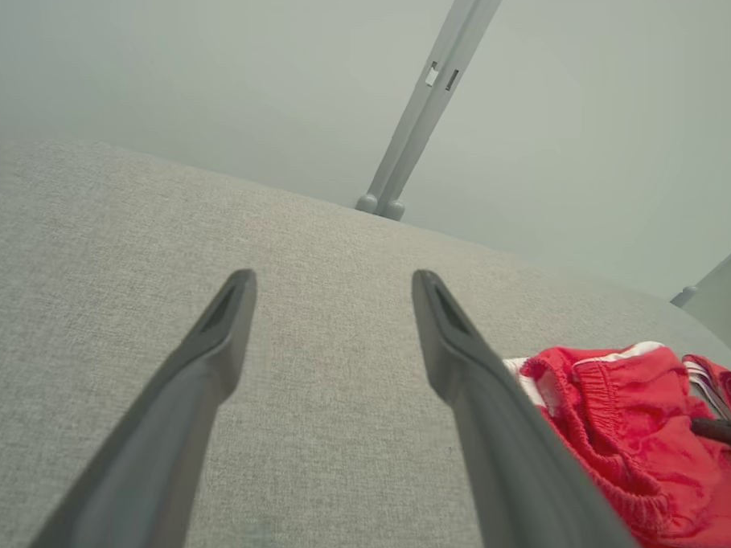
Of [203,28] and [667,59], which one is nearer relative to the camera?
[203,28]

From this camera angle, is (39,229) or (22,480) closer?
(22,480)

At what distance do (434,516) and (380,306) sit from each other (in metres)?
0.14

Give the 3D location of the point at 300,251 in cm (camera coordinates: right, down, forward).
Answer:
(-5.2, -1.9, 30.8)

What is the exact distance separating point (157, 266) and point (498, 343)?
0.26 meters

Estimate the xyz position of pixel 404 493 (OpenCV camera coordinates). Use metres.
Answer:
(0.019, 0.108, 0.197)

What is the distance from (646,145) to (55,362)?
0.96 meters

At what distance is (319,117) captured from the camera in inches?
24.93

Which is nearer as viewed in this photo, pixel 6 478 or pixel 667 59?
pixel 6 478

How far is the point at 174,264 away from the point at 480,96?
60.3 centimetres

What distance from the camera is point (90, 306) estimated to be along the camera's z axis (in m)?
0.20

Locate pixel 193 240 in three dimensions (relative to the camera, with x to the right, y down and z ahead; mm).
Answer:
(-123, -24, 266)

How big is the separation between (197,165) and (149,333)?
52.0 cm

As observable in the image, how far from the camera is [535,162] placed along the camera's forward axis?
30.04 inches

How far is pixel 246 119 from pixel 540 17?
1.577 feet

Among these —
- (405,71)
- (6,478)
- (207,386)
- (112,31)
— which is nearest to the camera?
(207,386)

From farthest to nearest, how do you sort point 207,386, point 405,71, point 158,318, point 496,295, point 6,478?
point 405,71 → point 496,295 → point 158,318 → point 6,478 → point 207,386

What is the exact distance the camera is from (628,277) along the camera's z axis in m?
1.02

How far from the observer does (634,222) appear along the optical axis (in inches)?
35.67

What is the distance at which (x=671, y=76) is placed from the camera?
0.70m

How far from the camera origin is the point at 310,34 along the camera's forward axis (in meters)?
0.55

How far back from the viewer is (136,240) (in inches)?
9.61

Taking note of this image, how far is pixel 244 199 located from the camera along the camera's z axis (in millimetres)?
344
